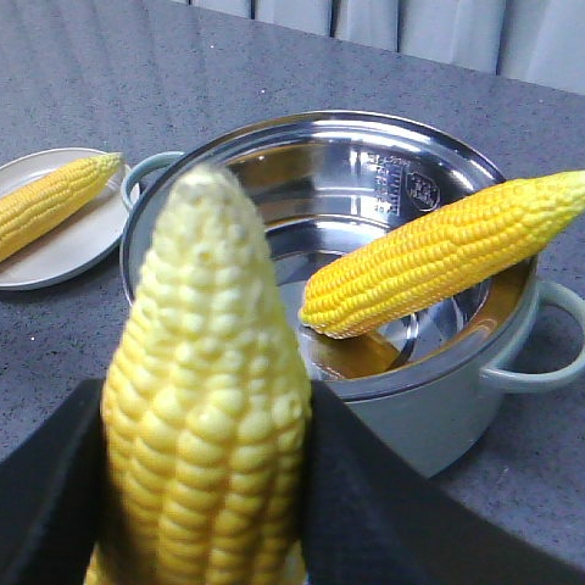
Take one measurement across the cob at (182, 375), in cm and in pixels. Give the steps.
Physical size ~ 3.4 cm
Endpoints: (107, 373), (309, 380)
Size in pixels = sqrt((309 - 107)**2 + (380 - 373)**2) = 202 px
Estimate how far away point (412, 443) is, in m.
0.31
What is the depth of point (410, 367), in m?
0.28
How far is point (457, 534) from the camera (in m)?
0.07
